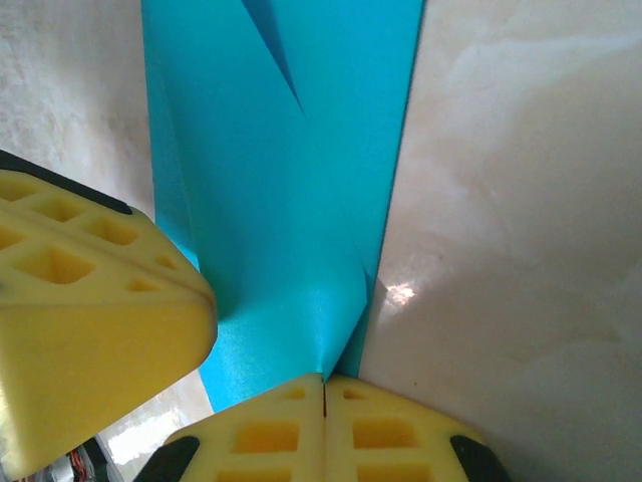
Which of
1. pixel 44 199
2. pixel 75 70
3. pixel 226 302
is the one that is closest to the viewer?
pixel 44 199

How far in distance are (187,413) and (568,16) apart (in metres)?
0.180

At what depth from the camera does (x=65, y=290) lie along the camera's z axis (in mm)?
64

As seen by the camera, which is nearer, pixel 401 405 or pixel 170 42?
pixel 401 405

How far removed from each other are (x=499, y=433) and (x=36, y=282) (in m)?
0.079

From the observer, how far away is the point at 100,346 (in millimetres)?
67

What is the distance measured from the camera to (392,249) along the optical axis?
71 millimetres

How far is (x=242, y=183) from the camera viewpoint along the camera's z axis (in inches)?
3.72

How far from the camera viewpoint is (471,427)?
6.7 cm

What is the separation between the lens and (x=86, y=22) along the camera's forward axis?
0.488ft

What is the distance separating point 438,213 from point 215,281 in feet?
0.236

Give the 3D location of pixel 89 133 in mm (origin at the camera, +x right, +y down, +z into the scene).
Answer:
(-104, -50, 175)

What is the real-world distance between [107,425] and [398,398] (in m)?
0.055

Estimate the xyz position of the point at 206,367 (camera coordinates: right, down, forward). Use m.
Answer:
(-0.039, 0.041, 0.134)

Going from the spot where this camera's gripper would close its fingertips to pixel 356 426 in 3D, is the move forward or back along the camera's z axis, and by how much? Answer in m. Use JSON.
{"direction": "back", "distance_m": 0.023}

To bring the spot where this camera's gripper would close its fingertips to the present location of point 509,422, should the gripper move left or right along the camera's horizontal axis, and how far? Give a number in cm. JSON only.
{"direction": "right", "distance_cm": 2.9}

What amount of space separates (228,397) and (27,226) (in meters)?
0.078

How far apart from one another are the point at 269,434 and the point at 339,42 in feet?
0.232

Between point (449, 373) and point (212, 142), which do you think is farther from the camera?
point (212, 142)

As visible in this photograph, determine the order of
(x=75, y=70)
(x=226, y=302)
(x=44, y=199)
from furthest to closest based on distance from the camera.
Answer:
(x=75, y=70)
(x=226, y=302)
(x=44, y=199)

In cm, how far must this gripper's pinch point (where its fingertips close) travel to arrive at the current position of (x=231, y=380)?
4.0

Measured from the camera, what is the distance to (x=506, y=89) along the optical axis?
0.052m

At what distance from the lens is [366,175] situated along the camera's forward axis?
70mm

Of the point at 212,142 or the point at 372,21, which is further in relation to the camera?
the point at 212,142

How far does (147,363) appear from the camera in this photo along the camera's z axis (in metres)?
0.074

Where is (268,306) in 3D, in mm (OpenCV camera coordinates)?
(-13, 15, 98)

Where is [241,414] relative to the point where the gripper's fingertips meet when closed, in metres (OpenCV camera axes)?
(-0.015, -0.005, -0.022)
